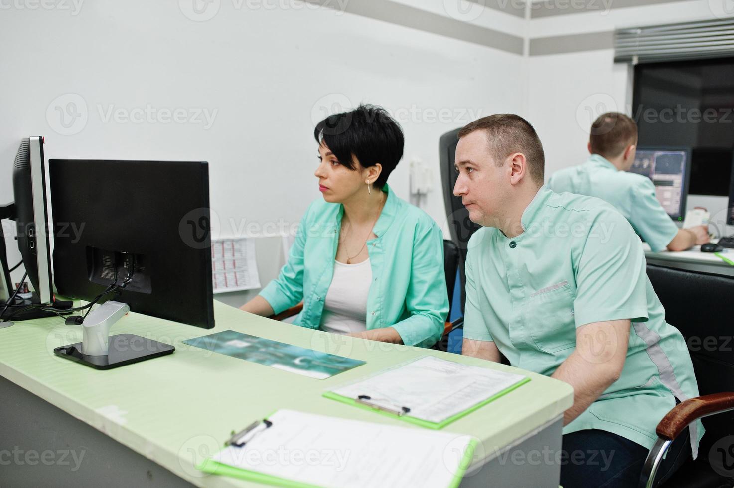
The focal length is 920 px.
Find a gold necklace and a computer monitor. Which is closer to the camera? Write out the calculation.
Gold necklace: at (367, 235), depth ≈ 245.4 cm
Computer monitor: at (130, 249), depth ≈ 181.3 cm
Depths: 181.3 < 245.4
Closer: computer monitor
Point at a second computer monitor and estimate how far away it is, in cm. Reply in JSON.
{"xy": [666, 175], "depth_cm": 373.4}
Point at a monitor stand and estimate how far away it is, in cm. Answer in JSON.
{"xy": [108, 344], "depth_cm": 183.4}
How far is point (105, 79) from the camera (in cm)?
250.9
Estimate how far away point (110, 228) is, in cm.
184.3
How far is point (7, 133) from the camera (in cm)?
233.2
